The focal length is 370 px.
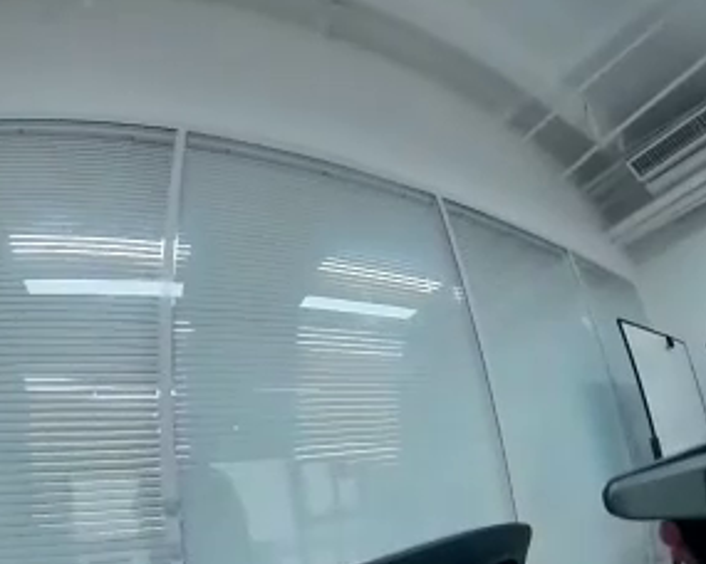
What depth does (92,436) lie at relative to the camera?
2.121 feet

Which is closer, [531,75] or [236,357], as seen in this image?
[236,357]

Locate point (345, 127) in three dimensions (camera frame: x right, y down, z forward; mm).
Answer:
(-31, -670, 1654)

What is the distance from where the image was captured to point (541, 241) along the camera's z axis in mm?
2044

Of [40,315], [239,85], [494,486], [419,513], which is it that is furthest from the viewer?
[239,85]

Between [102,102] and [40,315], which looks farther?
[102,102]

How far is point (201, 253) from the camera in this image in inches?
40.15

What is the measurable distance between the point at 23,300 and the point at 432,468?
1172 mm

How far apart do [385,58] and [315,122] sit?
3.500ft

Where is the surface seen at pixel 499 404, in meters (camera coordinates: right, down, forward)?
(0.535, 0.421, 1.245)

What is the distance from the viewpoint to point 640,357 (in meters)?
1.454

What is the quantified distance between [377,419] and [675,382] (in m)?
1.765

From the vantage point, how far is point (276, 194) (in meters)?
1.265

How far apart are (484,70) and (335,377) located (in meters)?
2.365

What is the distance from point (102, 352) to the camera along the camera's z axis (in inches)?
29.71

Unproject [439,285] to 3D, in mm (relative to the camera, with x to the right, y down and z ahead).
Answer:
(323, 7, 1408)

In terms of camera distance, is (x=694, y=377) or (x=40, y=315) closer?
(x=40, y=315)

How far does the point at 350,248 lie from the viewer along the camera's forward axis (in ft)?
4.216

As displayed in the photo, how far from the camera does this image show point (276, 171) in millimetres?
1321

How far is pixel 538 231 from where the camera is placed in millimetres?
2063

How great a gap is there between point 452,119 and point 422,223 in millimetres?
1046

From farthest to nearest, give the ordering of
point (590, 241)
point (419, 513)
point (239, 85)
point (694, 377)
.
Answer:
point (590, 241) → point (694, 377) → point (239, 85) → point (419, 513)

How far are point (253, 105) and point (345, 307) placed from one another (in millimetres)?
911
